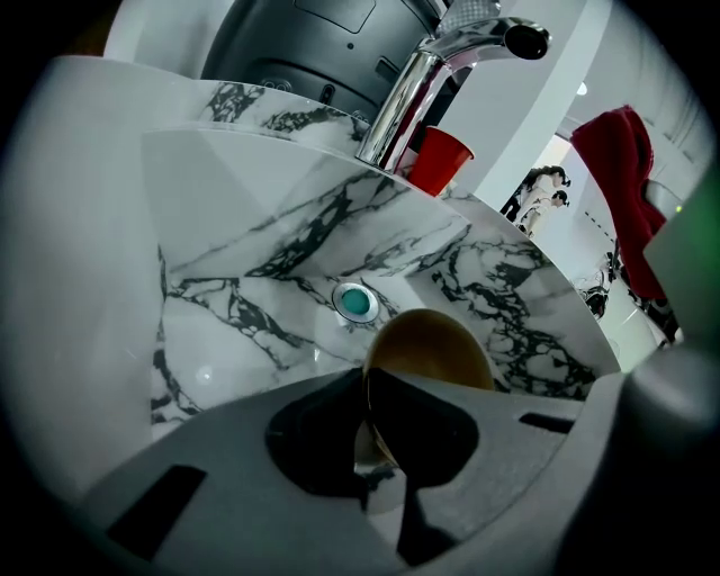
Operator: What's the depth of the surface at (x=375, y=252) in this frame?
Robot: 0.210 metres.
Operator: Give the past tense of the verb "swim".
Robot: Swam
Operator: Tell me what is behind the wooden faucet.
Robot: The faucet is shiny metal, not wooden.
Operator: the depth at the brown bowl at pixel (x=433, y=350)?
Robot: 0.139 metres.
Operator: What distance is the surface at (x=221, y=183) from the camera at?
Robot: 0.087 metres.
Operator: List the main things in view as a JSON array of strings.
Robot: ["sink", "faucet", "cup", "cloth", "drain", "gripper", "dark grey appliance", "rounded brown object"]
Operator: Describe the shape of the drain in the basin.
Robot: The drain is round.
Operator: Give me the depth of the marble sink at pixel (x=260, y=260).
Robot: 0.150 metres.
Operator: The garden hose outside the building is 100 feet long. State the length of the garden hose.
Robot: The garden hose is 100 feet long.
